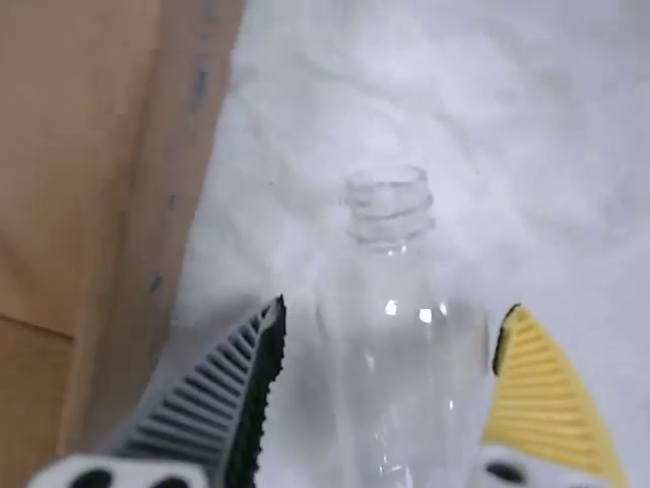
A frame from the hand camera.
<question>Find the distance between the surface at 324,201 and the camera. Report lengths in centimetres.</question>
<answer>Roughly 13.6 cm.</answer>
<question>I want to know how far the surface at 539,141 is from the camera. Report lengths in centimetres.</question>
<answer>I'd say 12.1 cm.</answer>
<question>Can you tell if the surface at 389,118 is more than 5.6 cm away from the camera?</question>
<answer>Yes.</answer>
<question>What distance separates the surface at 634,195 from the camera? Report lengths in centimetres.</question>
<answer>12.5 cm.</answer>
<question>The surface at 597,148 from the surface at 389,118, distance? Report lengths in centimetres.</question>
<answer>5.5 cm or so.</answer>
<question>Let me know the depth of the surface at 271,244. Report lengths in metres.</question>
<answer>Depth: 0.142 m.</answer>
